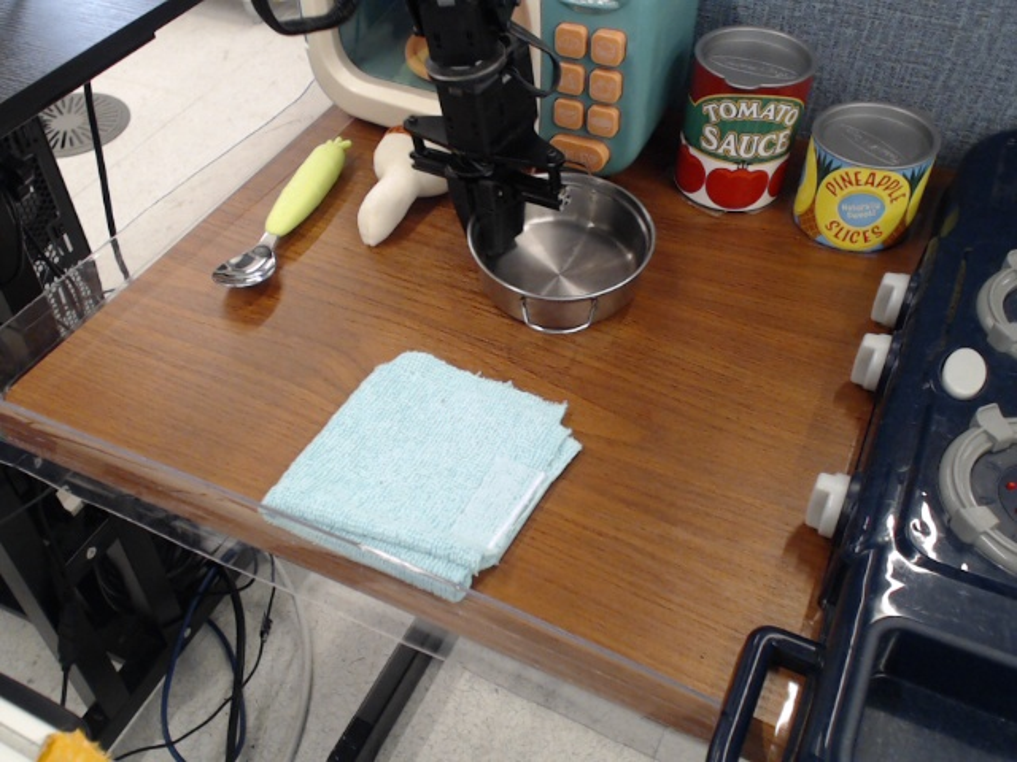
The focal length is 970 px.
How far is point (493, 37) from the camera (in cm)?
46.3
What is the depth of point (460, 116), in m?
0.48
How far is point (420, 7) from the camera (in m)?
0.44
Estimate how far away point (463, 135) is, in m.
0.49
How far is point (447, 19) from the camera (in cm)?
44.5
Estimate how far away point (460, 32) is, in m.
0.45
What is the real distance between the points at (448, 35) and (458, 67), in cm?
1.5
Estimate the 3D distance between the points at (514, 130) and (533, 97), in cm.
2.1
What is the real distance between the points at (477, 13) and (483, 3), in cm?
0.8
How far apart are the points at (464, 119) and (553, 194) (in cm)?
5.8
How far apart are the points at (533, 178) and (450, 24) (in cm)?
8.8
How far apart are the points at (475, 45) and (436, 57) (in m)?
0.02
